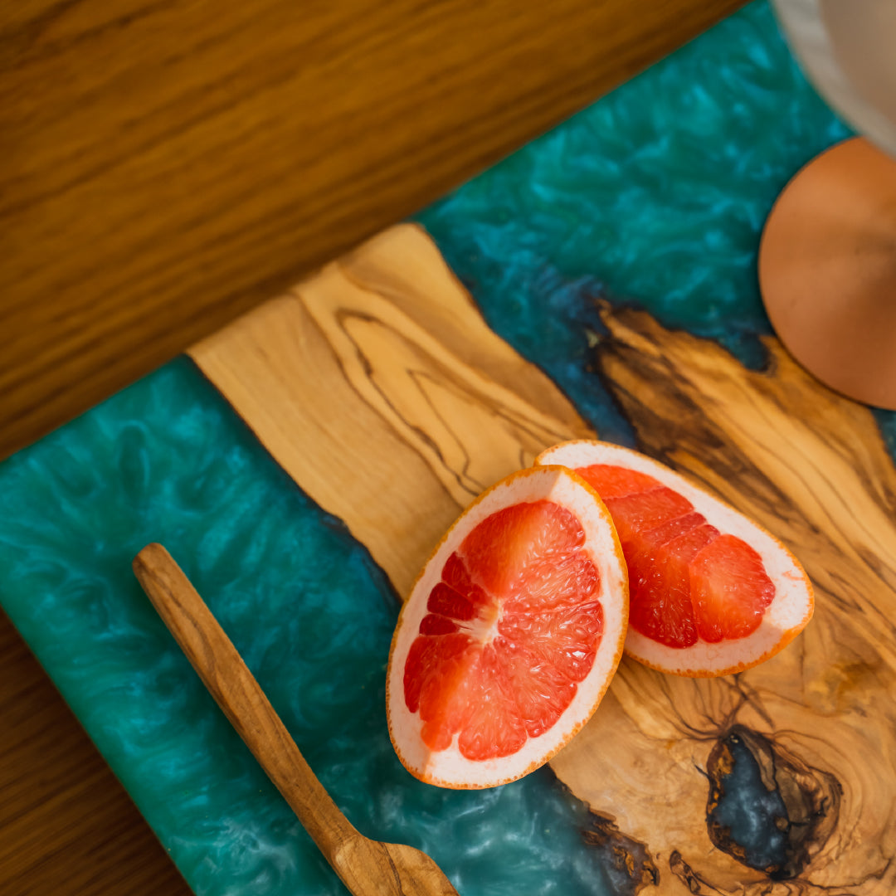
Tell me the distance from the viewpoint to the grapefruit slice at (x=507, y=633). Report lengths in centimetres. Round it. 38 cm
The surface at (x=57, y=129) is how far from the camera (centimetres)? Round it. 50 cm
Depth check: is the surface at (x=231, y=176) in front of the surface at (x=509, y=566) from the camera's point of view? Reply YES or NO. NO
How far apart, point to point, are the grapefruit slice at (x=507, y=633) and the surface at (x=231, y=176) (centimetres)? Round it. 23 cm
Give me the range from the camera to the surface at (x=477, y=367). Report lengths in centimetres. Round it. 43 cm
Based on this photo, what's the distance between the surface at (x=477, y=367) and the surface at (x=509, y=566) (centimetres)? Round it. 8 cm
